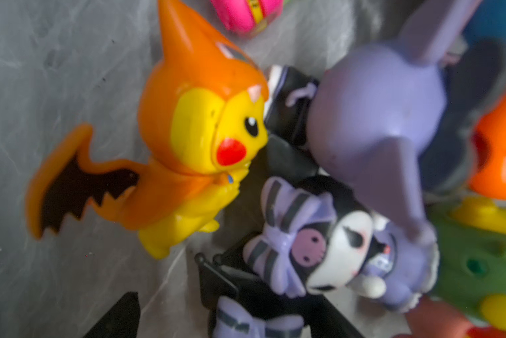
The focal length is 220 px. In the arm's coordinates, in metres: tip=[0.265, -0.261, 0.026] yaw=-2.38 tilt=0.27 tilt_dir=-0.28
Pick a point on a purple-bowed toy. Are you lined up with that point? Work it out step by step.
Purple-bowed toy: pixel (256, 334)
Going straight down, the gripper lands at: (224, 304)
Error right in the image: about 0.013 m
Error up in the image: about 0.005 m (measured in the arm's xy plane; from this camera angle, the point appears below the landing spot)
Image right, in the arm's axes = (cos(yaw), sin(yaw)) = (cos(-2.38), sin(-2.38)) = (-0.724, -0.690)
Image up, in the arm's axes = (-sin(yaw), cos(yaw)) = (0.690, -0.724)
Move = error right * image right + error up * image up = 0.013 * (-0.724, -0.690) + 0.005 * (0.690, -0.724) = (-0.006, -0.013) m
Goal = tip + move = (0.265, -0.261) + (-0.006, -0.013) = (0.259, -0.274) m
Distance to move = sqrt((-0.006)^2 + (-0.013)^2) = 0.014 m
Lined up (within 0.02 m)? 0.014 < 0.02, so yes
